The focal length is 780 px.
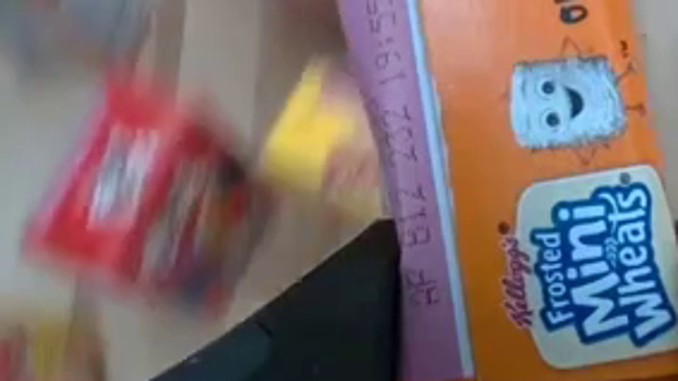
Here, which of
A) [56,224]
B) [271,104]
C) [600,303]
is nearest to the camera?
[600,303]

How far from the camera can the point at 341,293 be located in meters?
0.083

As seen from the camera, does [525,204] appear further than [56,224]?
No

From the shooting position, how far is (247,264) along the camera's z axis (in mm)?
411

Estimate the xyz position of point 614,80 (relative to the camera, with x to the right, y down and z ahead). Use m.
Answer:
(0.032, -0.013, 0.085)

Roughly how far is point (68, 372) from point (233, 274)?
0.275 ft

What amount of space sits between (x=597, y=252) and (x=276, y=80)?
1.199ft

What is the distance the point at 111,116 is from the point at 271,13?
17.0 cm

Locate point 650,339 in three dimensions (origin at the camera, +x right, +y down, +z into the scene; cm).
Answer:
(3.5, 1.7, 8.4)

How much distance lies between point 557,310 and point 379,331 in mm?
20

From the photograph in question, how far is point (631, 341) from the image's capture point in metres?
0.084

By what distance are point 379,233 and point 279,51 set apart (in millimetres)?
356

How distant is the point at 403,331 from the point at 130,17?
397 mm

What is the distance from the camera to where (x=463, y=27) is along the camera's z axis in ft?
0.288

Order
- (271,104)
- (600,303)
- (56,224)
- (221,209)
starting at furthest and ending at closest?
1. (271,104)
2. (221,209)
3. (56,224)
4. (600,303)

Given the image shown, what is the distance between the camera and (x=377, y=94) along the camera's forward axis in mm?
91

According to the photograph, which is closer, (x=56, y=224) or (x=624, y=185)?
(x=624, y=185)

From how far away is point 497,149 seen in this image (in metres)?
0.086

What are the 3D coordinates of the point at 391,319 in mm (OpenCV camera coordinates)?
(6, 15, 90)

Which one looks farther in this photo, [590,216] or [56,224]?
[56,224]

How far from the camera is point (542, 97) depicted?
8.6 centimetres

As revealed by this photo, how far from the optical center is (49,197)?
0.989ft

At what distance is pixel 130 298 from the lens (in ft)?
1.378
